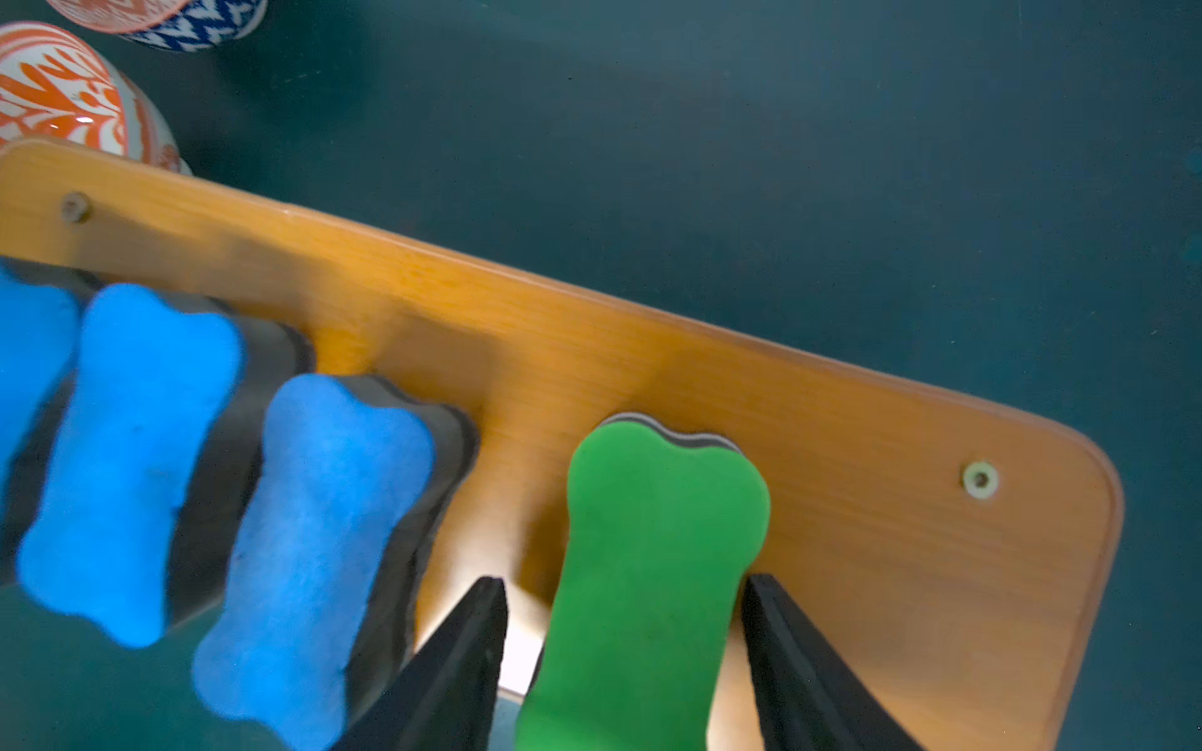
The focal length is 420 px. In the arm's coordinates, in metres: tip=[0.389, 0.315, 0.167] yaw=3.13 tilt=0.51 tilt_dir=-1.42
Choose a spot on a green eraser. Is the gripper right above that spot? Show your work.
Green eraser: at (649, 521)
Where the gripper would land: (631, 612)
Error right in the picture: about 0.004 m
Error up in the picture: about 0.024 m
Picture right, in the arm's axes = (cos(yaw), sin(yaw)) = (cos(3.13), sin(3.13)) = (-1.000, 0.012)
Picture up, in the arm's axes = (-sin(yaw), cos(yaw)) = (-0.012, -1.000)
Move = error right * picture right + error up * picture up = 0.004 * (-1.000, 0.012) + 0.024 * (-0.012, -1.000) = (-0.004, -0.024) m
New position = tip + move = (0.389, 0.315) + (-0.004, -0.024) = (0.385, 0.291) m
Distance to move = sqrt((-0.004)^2 + (-0.024)^2) = 0.024 m
Lined up (within 0.02 m)? 0.024 >= 0.02, so no
